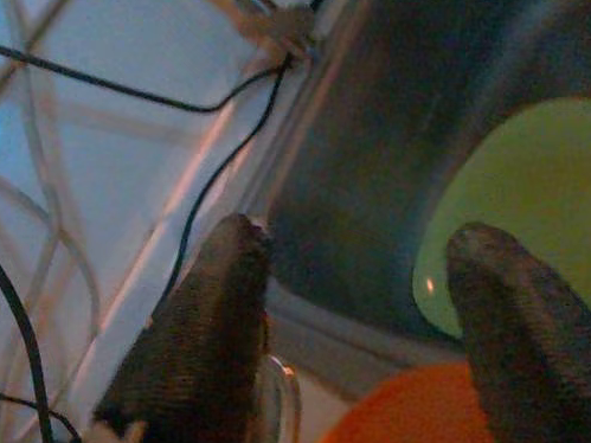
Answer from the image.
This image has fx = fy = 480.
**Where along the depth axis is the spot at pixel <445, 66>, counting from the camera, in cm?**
46.8 centimetres or so.

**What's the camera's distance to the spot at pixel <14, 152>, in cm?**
The depth is 38.2 centimetres.

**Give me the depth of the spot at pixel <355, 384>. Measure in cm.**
Estimated at 22.0 centimetres.

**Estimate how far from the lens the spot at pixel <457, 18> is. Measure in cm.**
46.7 centimetres from the camera.

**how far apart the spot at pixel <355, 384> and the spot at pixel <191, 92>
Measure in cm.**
I'd say 32.8 centimetres.

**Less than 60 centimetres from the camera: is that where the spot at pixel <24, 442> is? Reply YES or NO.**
YES.

